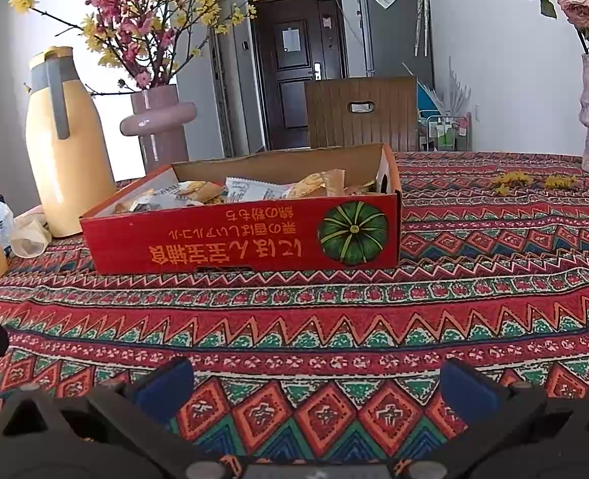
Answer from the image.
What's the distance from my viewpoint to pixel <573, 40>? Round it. ~74 cm
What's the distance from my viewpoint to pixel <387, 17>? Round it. ~263 cm
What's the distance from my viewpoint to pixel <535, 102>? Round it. ~107 cm
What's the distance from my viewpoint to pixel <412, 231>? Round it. ~39 cm
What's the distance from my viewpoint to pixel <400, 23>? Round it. ~263 cm
